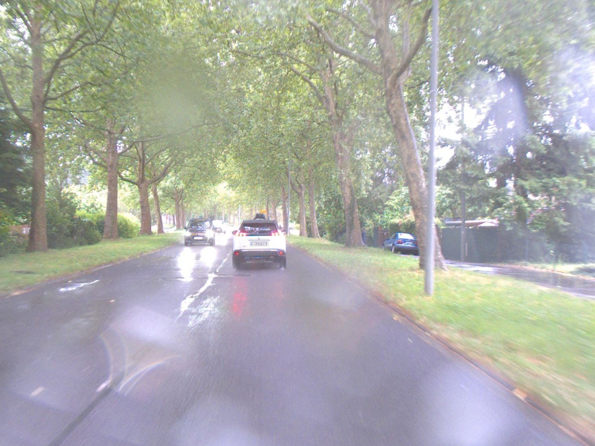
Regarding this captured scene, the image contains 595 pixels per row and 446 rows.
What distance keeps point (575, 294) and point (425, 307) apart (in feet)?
16.1

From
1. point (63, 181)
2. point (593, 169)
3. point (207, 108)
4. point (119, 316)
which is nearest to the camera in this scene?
point (119, 316)

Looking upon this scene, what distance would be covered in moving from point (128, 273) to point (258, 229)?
4.18 meters

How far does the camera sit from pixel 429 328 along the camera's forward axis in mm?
9262

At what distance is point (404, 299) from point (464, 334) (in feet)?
11.5

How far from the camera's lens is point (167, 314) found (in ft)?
35.5

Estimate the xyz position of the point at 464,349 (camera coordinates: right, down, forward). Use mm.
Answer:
(1976, 1434, 7814)

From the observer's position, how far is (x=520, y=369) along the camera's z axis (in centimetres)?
655

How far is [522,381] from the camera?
6176mm

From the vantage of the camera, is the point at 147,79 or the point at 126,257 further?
the point at 147,79

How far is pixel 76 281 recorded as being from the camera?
16817mm

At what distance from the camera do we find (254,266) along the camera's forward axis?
20.5m

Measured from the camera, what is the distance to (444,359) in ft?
24.1

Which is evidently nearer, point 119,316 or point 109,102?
point 119,316

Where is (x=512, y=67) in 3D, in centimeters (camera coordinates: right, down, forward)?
(721, -498, 2206)

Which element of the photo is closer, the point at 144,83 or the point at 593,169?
the point at 144,83

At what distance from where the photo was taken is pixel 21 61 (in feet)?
94.0

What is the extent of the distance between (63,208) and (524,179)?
32374mm

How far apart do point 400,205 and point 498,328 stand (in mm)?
52937

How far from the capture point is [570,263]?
2829cm

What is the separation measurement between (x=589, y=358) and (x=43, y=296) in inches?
416

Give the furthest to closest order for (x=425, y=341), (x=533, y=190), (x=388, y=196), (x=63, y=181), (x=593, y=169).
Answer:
(x=388, y=196), (x=63, y=181), (x=593, y=169), (x=533, y=190), (x=425, y=341)

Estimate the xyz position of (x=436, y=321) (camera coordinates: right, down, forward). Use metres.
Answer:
(2.05, 1.38, 9.69)
